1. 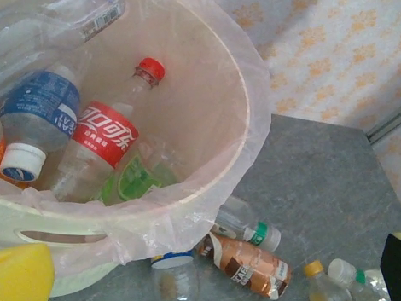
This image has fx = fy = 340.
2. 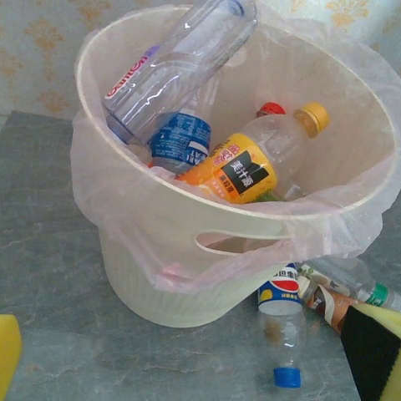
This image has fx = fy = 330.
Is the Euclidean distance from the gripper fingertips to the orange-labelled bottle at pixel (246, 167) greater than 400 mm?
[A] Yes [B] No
[B]
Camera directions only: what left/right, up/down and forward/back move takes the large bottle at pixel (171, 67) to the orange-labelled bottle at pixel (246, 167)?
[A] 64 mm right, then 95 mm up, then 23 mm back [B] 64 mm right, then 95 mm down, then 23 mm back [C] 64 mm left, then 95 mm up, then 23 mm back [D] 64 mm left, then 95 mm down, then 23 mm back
[B]
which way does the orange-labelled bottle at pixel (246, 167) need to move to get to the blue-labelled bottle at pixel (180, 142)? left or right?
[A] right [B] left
[B]
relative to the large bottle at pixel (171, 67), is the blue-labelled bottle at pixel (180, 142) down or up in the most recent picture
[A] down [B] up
[A]
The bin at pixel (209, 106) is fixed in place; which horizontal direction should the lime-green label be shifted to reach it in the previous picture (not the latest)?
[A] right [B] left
[A]
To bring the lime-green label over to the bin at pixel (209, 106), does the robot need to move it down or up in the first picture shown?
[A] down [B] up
[B]
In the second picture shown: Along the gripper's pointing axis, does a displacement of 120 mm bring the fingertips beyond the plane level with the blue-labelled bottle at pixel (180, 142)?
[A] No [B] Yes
[A]
